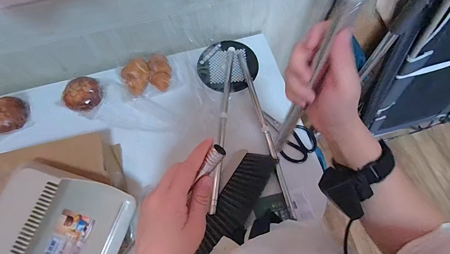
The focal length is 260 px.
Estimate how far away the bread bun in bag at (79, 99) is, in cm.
71.5
